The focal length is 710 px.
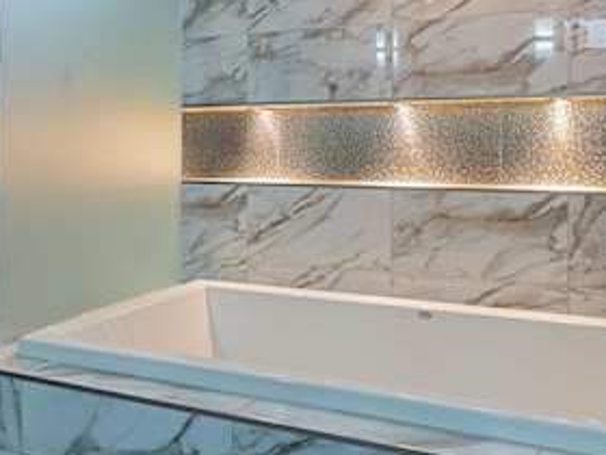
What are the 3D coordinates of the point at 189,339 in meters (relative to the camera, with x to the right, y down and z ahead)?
(-0.40, 0.38, 2.53)

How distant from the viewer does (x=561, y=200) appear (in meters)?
2.34

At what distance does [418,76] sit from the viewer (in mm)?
2454

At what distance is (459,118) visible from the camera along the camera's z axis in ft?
8.19

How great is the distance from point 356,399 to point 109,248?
1162mm

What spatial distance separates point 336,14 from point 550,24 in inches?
29.7

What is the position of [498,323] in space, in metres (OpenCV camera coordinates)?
(0.60, 0.29, 2.25)

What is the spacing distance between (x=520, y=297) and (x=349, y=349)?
0.60 meters

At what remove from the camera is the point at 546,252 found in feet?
7.80

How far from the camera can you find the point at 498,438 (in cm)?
140

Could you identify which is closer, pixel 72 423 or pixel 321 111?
pixel 72 423

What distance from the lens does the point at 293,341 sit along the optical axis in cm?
254

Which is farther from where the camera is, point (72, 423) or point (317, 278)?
point (317, 278)

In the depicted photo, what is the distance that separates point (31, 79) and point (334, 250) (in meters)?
1.25

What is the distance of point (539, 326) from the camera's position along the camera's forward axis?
220cm

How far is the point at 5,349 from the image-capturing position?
193cm

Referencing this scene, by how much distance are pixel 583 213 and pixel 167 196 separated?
147cm

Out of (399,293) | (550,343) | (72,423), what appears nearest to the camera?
(72,423)

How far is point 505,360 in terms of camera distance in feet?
7.39

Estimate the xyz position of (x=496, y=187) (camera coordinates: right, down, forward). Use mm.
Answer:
(662, -144, 2437)

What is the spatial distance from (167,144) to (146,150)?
0.17 m

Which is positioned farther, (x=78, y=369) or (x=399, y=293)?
(x=399, y=293)

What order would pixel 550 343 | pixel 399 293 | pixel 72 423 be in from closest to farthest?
pixel 72 423 < pixel 550 343 < pixel 399 293
